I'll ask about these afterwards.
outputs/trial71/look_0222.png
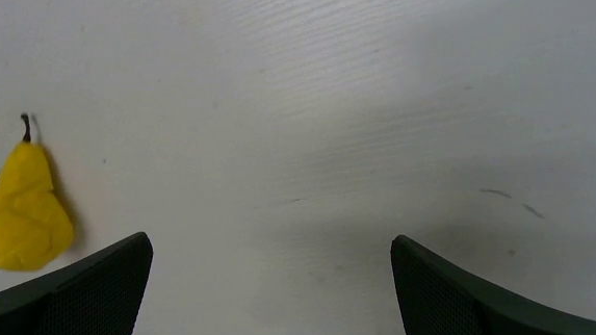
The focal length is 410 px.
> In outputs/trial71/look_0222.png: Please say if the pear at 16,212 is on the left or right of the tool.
Left.
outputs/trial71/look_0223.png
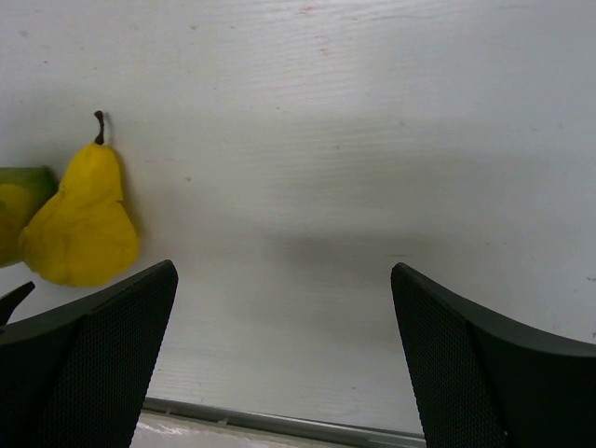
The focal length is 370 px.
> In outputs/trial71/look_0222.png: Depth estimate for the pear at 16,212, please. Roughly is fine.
The camera is 26 centimetres from the pear at 16,212.
